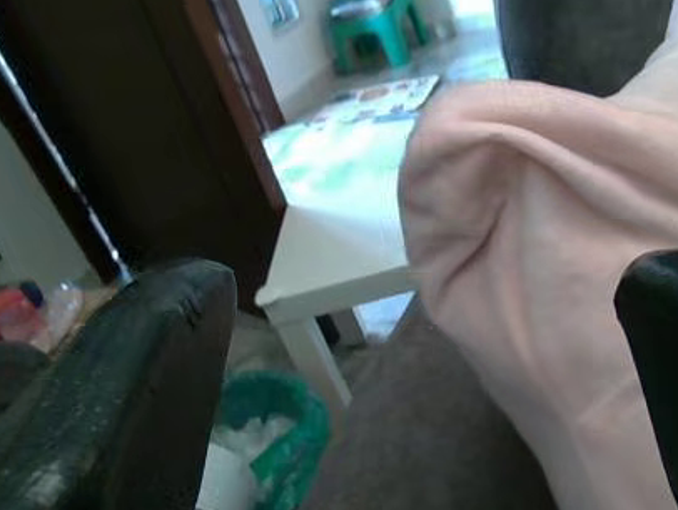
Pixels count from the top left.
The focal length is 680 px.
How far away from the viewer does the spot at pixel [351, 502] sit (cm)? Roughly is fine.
Looks like 37 centimeters.

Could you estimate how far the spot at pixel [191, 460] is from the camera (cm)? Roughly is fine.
It's 9 centimeters away.

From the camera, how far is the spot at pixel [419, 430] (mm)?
The camera is 393 millimeters from the spot at pixel [419, 430].

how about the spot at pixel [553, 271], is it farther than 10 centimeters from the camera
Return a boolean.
true

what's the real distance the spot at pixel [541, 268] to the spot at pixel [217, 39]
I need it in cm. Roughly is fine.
My estimate is 102 centimeters.

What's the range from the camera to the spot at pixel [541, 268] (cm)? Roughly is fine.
Somewhere near 22 centimeters.

